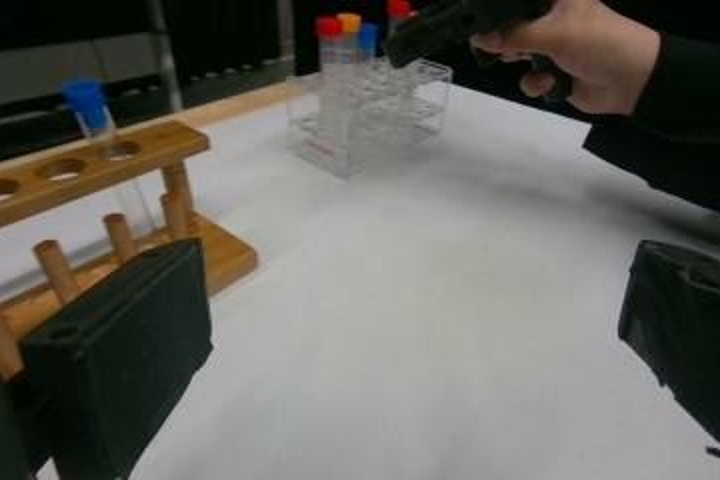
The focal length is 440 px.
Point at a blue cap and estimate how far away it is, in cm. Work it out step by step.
Location: (81, 91)
Opposite edges: (79, 81), (94, 126)
Span in the image = sqrt((94 - 79)^2 + (126 - 81)^2) = 47 px
Actual span: about 2.2 cm
Distance from the camera = focal length * actual span / span in the image = 440 * 2.2 / 47 = 20.6 cm
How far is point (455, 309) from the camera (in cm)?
27.9
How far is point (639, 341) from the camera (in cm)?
8.4
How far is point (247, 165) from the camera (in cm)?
40.8
